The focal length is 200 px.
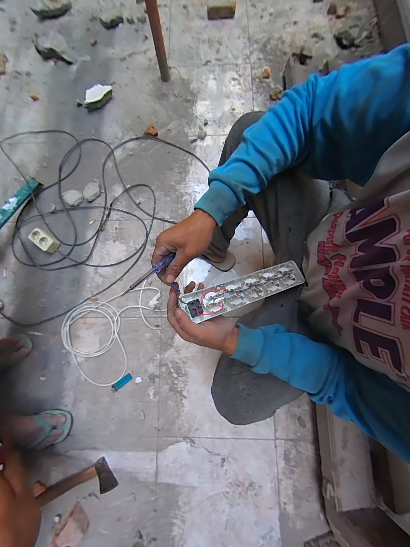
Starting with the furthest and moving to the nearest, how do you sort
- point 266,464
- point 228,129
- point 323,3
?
point 323,3, point 228,129, point 266,464

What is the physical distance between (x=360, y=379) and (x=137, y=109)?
48.67 inches

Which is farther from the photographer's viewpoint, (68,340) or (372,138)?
(68,340)

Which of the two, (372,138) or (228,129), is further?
(228,129)

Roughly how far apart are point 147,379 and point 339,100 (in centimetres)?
85.4

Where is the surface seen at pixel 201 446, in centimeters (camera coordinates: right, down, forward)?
(-1.5, 57.9, 69.7)

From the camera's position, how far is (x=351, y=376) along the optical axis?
33.2cm

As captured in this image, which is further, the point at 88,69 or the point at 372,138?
the point at 88,69

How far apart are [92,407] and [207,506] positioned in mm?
489

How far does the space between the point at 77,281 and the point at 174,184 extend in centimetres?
56.4

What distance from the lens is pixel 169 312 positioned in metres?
0.35

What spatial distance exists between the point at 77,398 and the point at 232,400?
2.117ft

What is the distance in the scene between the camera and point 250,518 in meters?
0.66

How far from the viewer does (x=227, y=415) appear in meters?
0.40

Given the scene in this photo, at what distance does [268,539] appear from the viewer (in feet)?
2.14

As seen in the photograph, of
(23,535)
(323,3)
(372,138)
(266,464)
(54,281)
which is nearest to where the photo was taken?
(372,138)

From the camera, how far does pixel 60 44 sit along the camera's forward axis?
3.172 feet

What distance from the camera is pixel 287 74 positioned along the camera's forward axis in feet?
2.86

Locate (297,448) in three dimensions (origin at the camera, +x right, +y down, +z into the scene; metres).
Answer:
(0.304, 0.576, 0.697)

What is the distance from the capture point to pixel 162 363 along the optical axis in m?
0.74

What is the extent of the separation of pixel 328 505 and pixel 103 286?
994 mm

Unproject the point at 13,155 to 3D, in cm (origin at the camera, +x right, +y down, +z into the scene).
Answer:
(-88.5, -54.6, 89.0)

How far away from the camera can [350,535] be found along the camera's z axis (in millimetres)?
553
